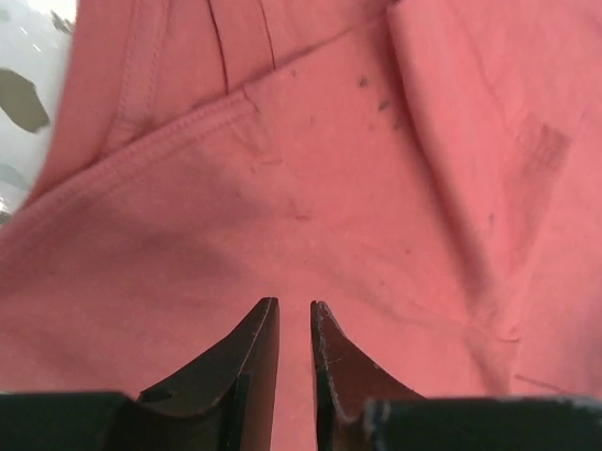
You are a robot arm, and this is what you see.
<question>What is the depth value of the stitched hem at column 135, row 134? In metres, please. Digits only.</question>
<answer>0.163</answer>
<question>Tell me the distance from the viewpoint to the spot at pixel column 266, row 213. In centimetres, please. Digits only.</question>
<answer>19.0</answer>
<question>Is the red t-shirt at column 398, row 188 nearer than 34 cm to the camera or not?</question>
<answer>Yes.</answer>
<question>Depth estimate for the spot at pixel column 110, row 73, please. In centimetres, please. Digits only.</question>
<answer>15.4</answer>
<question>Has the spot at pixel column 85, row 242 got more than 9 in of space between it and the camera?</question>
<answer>No.</answer>
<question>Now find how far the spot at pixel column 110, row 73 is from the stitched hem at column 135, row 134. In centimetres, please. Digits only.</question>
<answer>2.2</answer>
